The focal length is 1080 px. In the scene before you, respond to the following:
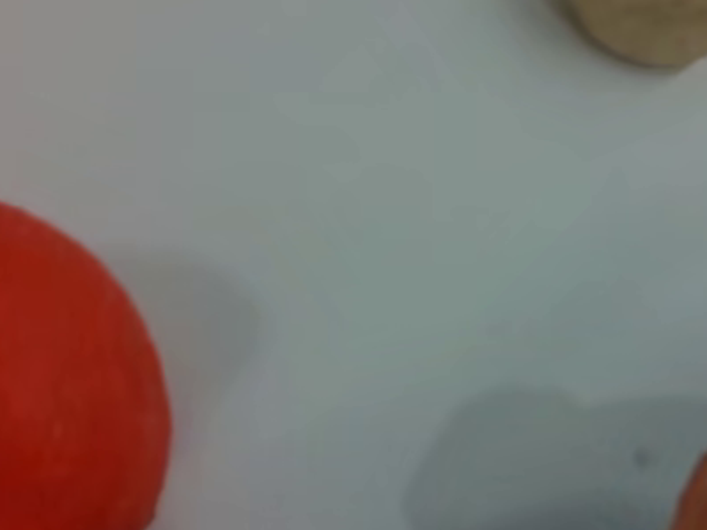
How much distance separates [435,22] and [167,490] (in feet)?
0.505

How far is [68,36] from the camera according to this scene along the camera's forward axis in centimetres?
28.9

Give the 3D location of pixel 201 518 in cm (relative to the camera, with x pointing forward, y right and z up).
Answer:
(24.2, -3.4, -5.7)

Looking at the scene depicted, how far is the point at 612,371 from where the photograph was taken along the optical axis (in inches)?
10.90

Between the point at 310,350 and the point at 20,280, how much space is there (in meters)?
0.085

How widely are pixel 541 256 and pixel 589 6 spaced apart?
0.075 metres

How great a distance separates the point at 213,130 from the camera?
0.933 feet

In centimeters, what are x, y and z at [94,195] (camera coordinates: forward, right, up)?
(27.0, -6.4, 1.7)

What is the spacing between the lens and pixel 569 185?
298 millimetres

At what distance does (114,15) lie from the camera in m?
0.294

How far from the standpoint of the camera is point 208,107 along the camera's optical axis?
0.943 feet

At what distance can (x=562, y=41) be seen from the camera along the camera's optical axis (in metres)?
0.319

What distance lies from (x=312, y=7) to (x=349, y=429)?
0.404 ft

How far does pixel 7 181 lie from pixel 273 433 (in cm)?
9.1

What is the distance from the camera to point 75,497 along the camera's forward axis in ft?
0.637

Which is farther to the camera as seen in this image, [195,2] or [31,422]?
[195,2]

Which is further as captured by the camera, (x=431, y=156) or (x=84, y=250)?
(x=431, y=156)

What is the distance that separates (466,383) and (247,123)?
0.090 m

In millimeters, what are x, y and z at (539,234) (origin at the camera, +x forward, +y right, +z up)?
(290, 50, 8)

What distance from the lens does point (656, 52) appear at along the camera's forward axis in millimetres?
309
